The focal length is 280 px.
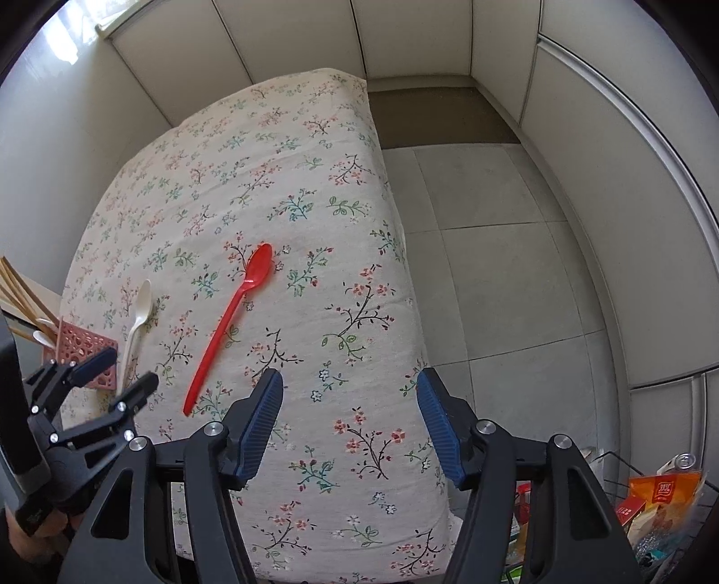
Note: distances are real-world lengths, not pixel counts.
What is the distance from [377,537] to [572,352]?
0.55 m

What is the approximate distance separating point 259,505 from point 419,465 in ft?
0.48

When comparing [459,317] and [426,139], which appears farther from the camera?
[426,139]

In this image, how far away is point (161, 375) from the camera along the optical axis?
0.806ft

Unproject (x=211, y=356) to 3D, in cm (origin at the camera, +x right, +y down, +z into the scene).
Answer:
(-13.3, 5.1, 23.6)

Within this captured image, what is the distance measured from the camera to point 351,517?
174 mm

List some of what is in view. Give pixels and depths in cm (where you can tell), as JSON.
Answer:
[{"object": "long red spoon", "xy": [229, 316], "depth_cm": 24.3}, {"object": "white spoon", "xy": [141, 318], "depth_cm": 26.5}, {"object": "grey tiled floor", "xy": [494, 251], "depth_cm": 56.1}, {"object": "pink perforated holder", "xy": [85, 353]}]

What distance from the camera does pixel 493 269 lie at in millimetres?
549

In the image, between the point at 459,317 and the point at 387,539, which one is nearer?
the point at 387,539

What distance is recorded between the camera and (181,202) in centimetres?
33.8

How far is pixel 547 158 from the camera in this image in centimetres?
51.1

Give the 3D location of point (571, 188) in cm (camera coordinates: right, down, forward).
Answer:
(52.1, -27.1, 45.4)

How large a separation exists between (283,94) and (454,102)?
2.399ft

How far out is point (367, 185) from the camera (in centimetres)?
27.6

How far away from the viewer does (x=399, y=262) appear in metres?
0.26

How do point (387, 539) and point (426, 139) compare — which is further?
point (426, 139)

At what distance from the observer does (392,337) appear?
21.8 cm

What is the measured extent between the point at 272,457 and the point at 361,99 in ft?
1.76
